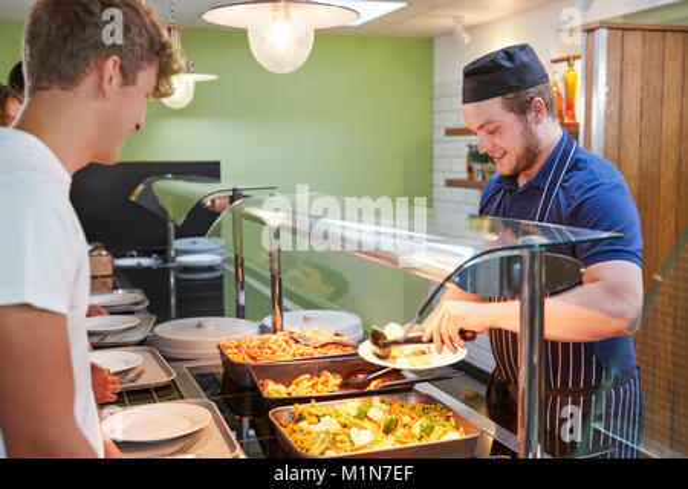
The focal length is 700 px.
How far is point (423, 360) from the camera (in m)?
1.617
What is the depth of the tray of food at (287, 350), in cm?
196.3
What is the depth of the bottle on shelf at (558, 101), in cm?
425.4
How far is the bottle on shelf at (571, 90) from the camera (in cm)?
420.7
